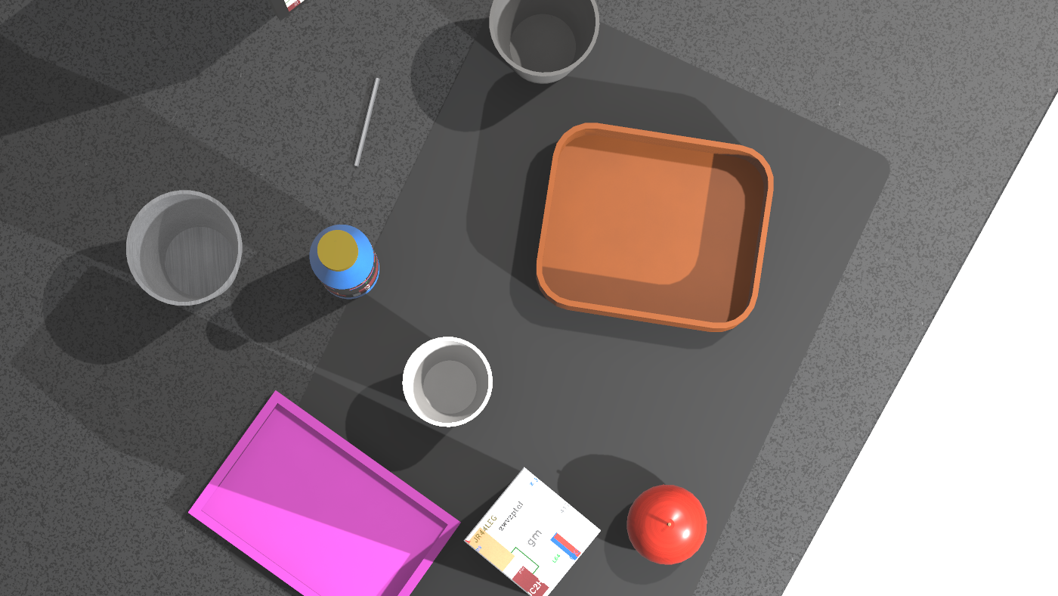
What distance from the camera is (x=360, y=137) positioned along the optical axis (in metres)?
2.236

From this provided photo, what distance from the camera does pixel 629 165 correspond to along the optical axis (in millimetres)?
2234

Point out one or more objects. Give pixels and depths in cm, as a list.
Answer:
- tray (321, 510): 221.0 cm
- box (532, 535): 203.2 cm

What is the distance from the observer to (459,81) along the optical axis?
7.357ft

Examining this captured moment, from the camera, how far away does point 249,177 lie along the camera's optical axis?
2235 mm

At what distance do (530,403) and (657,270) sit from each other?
14.7cm

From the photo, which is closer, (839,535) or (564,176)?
(564,176)

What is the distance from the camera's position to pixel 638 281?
2.226m

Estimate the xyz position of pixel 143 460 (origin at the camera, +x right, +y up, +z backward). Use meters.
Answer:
(-0.306, -0.129, -2.216)

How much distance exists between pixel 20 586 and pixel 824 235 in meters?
0.697

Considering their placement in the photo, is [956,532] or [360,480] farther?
[956,532]

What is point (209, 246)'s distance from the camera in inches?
87.66

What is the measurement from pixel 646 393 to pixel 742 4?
32.3 centimetres

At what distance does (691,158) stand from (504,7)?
0.199 metres

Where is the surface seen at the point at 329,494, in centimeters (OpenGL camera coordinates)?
(-15.8, -15.5, -221.1)

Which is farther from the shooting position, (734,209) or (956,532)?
(956,532)

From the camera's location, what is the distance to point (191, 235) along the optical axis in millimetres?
2227

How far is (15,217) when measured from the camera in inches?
87.86
